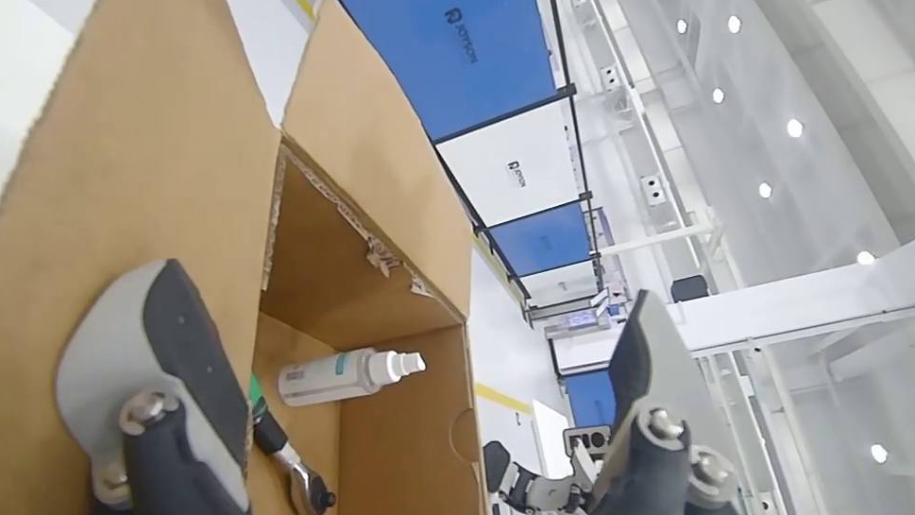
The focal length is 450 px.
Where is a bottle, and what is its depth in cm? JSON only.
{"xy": [337, 378], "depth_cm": 38.3}
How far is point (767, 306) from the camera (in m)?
6.415
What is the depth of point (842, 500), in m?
6.490
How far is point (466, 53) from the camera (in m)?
2.667
